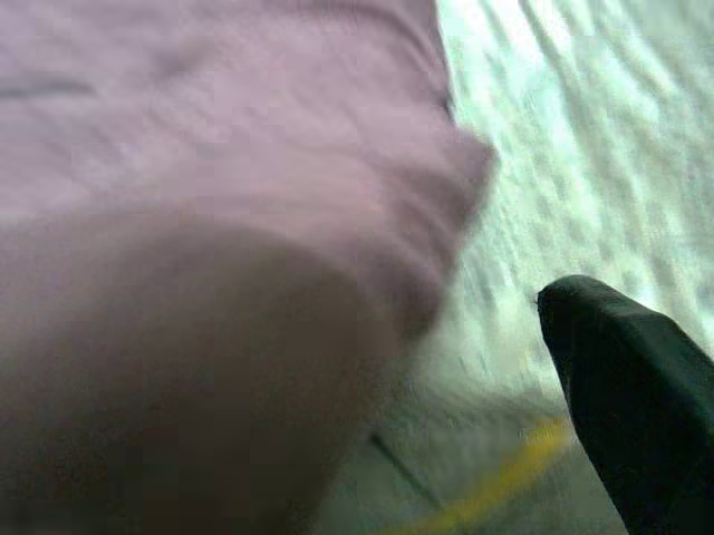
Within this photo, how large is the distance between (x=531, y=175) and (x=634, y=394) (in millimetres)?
145

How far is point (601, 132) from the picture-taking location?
0.22 meters

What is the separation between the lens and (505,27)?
28.2 centimetres

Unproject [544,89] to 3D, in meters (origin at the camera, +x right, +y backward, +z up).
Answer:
(0.100, -0.241, 0.093)

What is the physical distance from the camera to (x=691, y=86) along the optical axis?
247mm

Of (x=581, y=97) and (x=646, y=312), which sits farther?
(x=581, y=97)

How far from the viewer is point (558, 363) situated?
0.314 feet

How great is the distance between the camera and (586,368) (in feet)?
0.27

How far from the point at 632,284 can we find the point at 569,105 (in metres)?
0.11

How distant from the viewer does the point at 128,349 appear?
0.10 m

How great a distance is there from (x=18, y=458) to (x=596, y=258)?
7.25 inches

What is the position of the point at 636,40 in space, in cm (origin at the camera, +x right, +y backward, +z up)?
(16.9, -27.5, 13.6)

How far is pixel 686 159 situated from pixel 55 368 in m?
0.26

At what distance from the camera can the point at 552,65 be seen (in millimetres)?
257

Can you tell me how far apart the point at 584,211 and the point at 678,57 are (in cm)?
15.6

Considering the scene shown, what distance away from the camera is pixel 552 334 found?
0.10 m

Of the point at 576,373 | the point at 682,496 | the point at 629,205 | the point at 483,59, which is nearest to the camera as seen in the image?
the point at 682,496

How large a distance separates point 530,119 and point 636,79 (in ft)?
0.26

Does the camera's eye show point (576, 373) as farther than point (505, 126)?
No

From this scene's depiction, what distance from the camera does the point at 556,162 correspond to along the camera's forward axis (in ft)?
0.67

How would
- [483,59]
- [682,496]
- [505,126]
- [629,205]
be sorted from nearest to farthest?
[682,496] < [629,205] < [505,126] < [483,59]

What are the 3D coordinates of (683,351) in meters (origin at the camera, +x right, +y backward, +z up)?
(0.048, -0.066, -0.013)

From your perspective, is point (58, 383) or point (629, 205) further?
point (629, 205)
